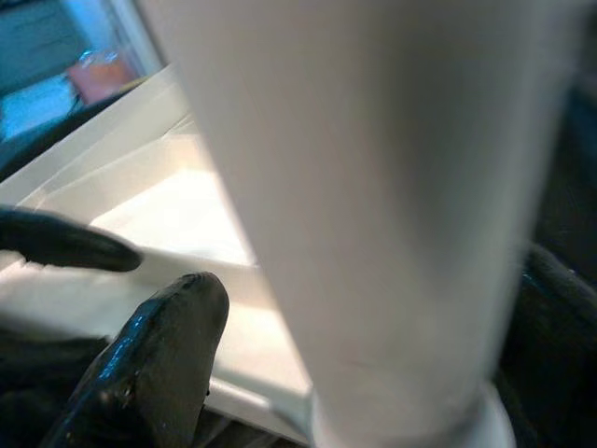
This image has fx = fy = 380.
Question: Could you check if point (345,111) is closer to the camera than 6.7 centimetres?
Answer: yes

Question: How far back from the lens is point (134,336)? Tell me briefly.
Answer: Estimated at 6.5 centimetres.

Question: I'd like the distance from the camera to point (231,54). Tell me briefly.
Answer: 4.6 centimetres.

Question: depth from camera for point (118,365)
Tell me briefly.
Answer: Its depth is about 6.0 centimetres.

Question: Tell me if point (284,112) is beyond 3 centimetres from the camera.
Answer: yes

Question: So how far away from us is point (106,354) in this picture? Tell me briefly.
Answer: The camera is 6.4 centimetres from point (106,354).

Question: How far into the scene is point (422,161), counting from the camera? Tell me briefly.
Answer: 4.9 centimetres.

